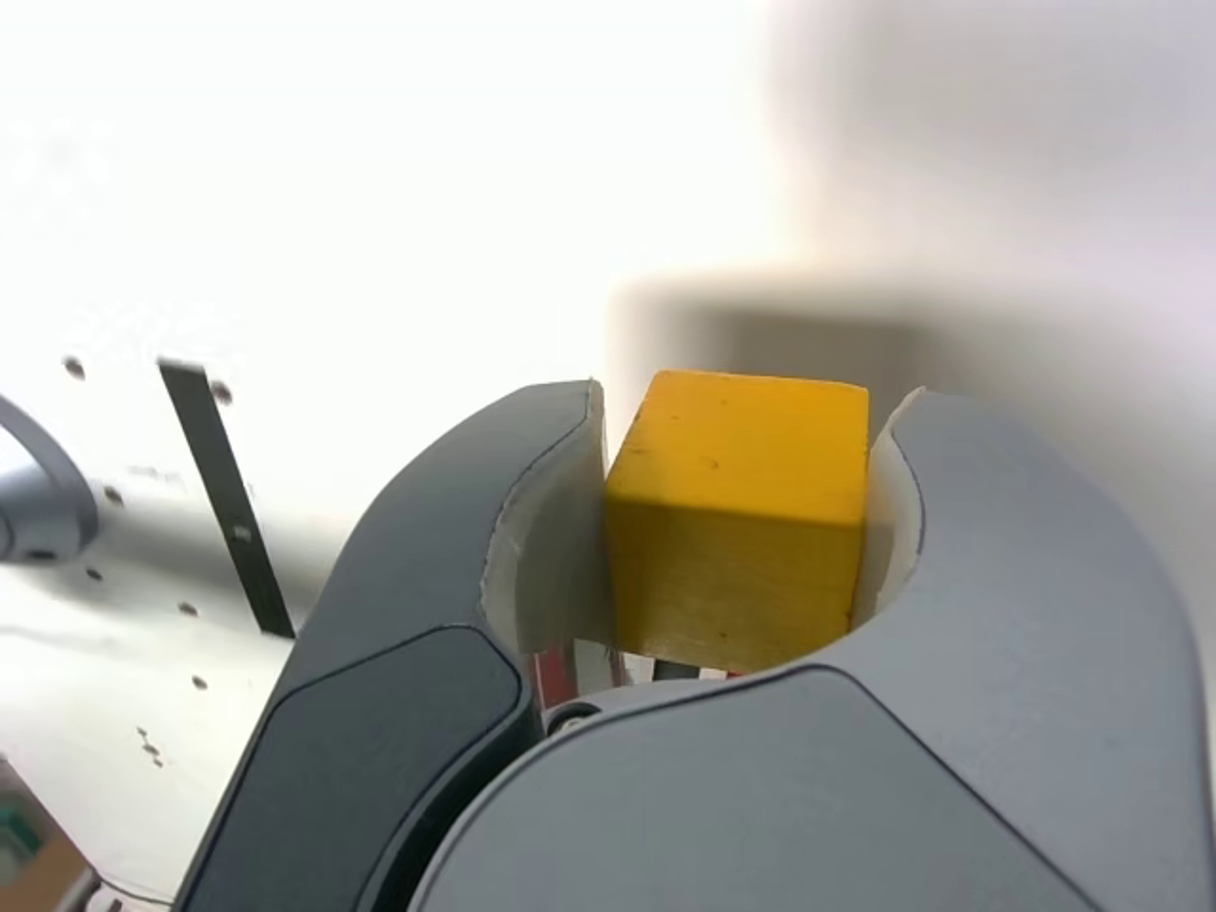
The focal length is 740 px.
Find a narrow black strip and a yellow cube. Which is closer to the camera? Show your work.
Narrow black strip: at (187, 384), depth ~ 26.9 cm
Yellow cube: at (736, 479), depth ~ 11.3 cm
Compare the depths: 11.3 < 26.9
Closer: yellow cube
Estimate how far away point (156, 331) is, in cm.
25.7
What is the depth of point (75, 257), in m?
0.247
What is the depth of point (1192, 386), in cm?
18.1
